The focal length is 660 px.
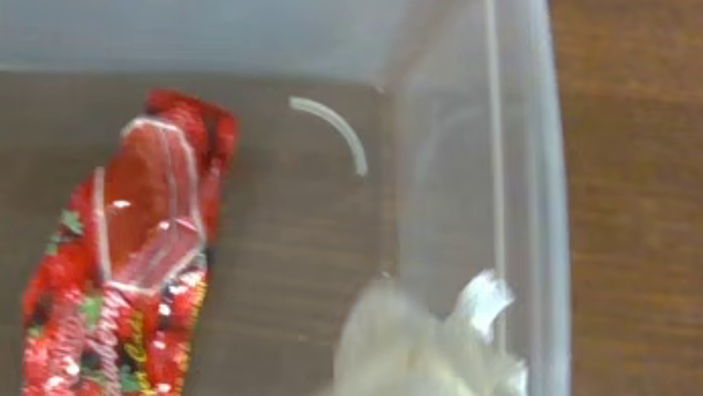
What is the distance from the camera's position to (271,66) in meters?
0.251

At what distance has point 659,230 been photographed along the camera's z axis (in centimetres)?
26.7

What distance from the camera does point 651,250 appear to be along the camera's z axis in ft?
0.867

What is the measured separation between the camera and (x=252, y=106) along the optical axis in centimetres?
25.4

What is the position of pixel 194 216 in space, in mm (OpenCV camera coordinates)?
(-54, 6, 223)

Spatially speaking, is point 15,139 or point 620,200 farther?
point 620,200

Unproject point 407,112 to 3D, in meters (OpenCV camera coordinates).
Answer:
(0.019, -0.032, 0.259)

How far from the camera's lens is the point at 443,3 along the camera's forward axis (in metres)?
0.201

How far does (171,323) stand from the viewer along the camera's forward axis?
8.38 inches

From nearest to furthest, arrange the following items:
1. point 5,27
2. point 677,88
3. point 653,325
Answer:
1. point 5,27
2. point 653,325
3. point 677,88

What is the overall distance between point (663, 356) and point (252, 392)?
148 mm

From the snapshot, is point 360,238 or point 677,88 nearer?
point 360,238

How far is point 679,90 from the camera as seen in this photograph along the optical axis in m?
0.283

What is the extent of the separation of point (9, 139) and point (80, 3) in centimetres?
6.4

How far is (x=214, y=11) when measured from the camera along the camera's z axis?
21.7cm

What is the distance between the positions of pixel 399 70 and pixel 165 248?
0.349 ft

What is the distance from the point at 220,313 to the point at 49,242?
6.9 cm

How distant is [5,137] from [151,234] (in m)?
0.077

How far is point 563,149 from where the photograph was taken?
0.884ft

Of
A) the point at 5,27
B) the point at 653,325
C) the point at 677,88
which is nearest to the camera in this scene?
the point at 5,27

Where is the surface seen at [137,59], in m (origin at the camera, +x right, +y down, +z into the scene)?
(-0.081, -0.052, 0.243)

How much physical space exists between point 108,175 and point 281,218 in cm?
6.5
